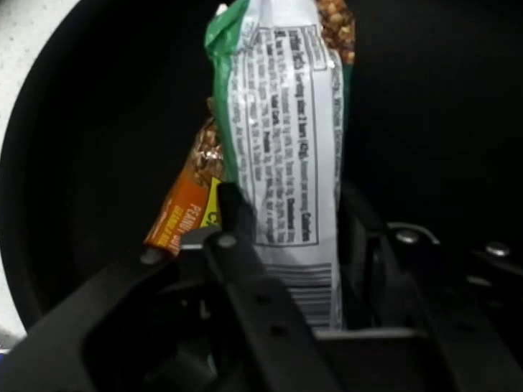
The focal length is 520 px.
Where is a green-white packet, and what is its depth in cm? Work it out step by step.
Pixel: (281, 77)
Edges: (223, 153), (341, 153)
Span in the image = 341 - 223 = 118 px
Actual span: about 3.5 cm
Distance = focal length * actual span / span in the image = 520 * 3.5 / 118 = 15.4 cm
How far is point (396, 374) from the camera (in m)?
0.085
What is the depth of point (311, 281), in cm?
15.9
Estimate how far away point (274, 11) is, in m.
0.156
